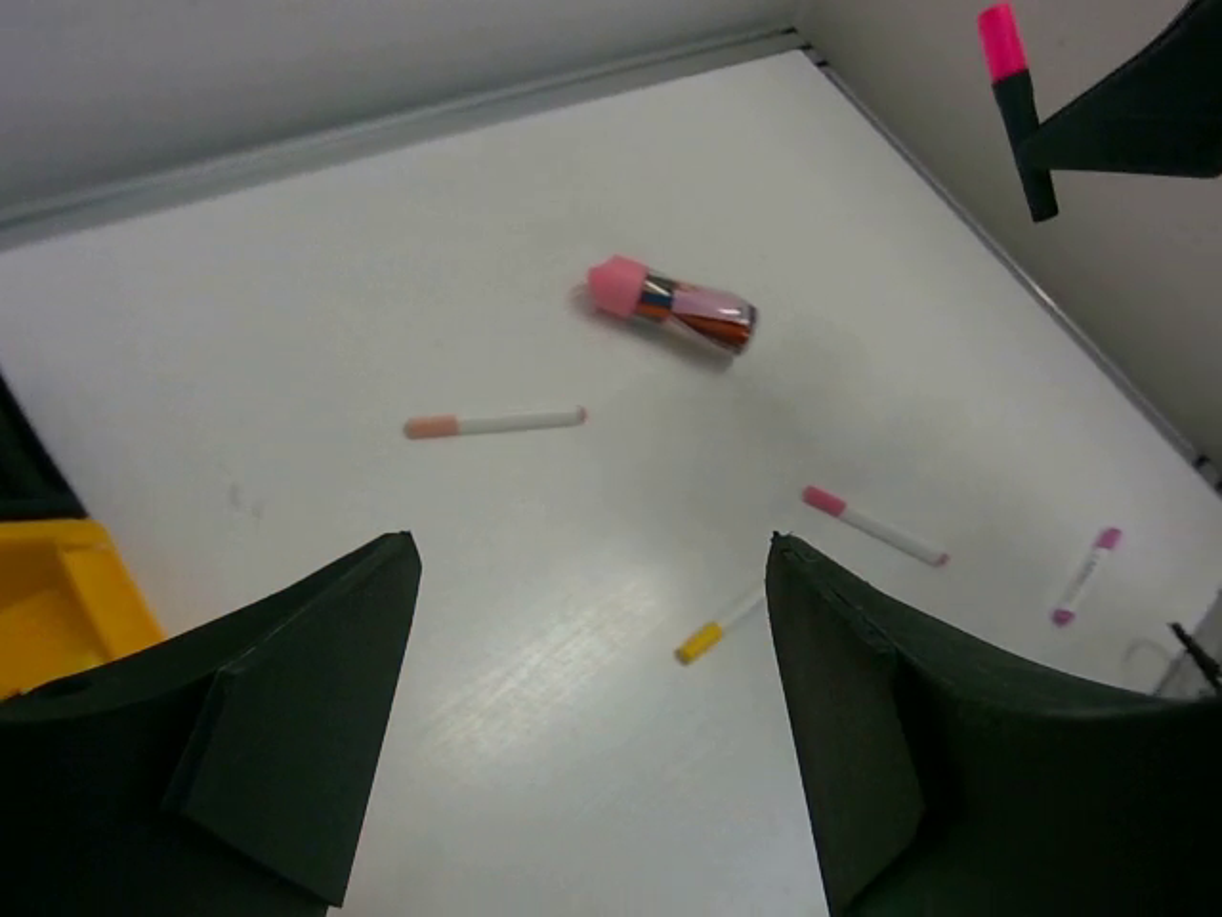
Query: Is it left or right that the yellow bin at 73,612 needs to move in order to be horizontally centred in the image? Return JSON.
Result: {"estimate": "right"}
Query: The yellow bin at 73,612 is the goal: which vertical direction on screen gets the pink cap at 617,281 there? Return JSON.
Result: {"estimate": "down"}
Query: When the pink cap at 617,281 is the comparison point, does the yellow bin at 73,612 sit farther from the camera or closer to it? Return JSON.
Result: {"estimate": "closer"}
